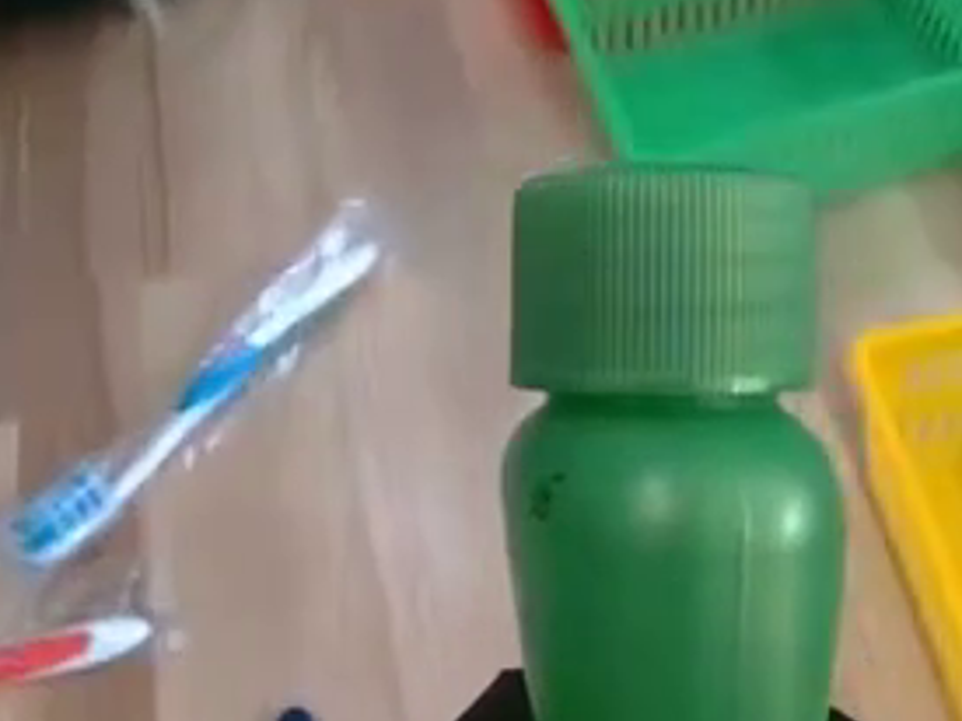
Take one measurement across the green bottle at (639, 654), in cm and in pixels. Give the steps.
Physical span ~ 2.1 cm
Edges: (526, 654), (830, 654)
Apparent span = 830 - 526 = 304 px
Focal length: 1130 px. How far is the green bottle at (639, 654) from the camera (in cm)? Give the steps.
Depth = focal length * physical span / apparent span = 1130 * 2.1 / 304 = 7.8 cm
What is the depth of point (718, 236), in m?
0.077
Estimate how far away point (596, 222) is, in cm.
7.8
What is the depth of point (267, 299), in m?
0.395
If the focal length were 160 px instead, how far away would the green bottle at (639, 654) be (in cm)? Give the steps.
Depth = focal length * physical span / apparent span = 160 * 2.1 / 304 = 1.1 cm
